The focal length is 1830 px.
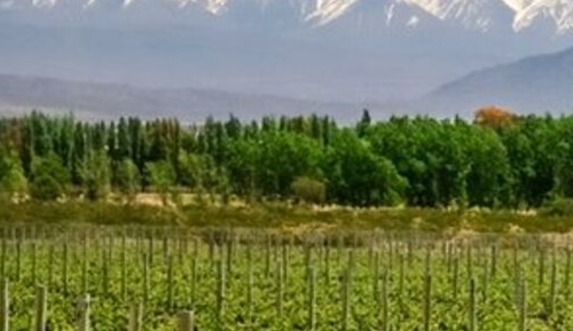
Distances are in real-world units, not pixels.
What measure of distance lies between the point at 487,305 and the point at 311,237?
963 inches

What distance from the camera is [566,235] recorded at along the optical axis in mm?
75915

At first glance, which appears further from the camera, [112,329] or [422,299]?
[422,299]

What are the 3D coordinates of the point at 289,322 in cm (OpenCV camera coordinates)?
(5, 291, 3388)

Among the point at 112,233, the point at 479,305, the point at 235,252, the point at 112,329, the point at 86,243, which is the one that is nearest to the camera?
the point at 112,329

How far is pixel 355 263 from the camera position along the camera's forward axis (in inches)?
2002

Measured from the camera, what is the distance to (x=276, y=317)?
3528cm

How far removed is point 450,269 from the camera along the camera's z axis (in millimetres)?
46881

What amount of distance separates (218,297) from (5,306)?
12141 mm

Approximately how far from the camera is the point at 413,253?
58.2 m

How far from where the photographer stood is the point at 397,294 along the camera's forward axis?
41683 mm

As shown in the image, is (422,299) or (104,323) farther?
(422,299)

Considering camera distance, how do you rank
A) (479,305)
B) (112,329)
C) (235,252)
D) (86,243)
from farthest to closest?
(235,252), (86,243), (479,305), (112,329)

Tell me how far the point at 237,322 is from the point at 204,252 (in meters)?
26.3

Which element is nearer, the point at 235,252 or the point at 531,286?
the point at 531,286

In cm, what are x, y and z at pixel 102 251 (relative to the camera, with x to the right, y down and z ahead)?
(-545, 256, 5491)

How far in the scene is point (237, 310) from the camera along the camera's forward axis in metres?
37.2

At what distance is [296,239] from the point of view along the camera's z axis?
232 ft

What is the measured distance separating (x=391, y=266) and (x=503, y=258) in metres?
6.02

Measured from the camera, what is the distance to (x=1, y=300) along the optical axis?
25236mm

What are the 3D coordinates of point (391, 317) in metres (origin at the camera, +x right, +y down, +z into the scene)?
(2.09, 3.05, 36.45)

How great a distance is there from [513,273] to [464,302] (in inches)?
378

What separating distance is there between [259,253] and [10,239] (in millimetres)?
12008
